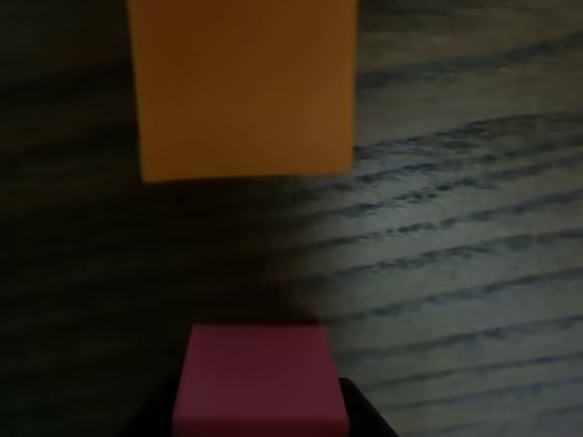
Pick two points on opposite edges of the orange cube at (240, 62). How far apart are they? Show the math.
True size: about 2.5 cm
Opposite edges: (135, 63), (355, 61)
Apparent size = sqrt((355 - 135)^2 + (63 - 61)^2) = 220 px
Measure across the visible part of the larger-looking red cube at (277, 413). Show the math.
True size: about 2.5 cm
Opposite edges: (173, 413), (345, 413)
Apparent size = 345 - 173 = 172 px
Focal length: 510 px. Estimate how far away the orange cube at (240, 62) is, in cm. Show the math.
Depth = focal length * true size / apparent size = 510 * 2.5 / 220 = 5.8 cm
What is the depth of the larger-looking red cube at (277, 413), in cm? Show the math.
Depth = focal length * true size / apparent size = 510 * 2.5 / 172 = 7.4 cm
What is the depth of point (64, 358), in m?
0.097
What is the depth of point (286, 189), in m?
0.090
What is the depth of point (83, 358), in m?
0.097
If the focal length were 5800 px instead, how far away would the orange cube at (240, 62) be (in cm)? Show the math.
Depth = focal length * true size / apparent size = 5800 * 2.5 / 220 = 65.9 cm
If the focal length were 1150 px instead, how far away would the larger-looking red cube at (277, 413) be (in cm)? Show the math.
Depth = focal length * true size / apparent size = 1150 * 2.5 / 172 = 16.7 cm
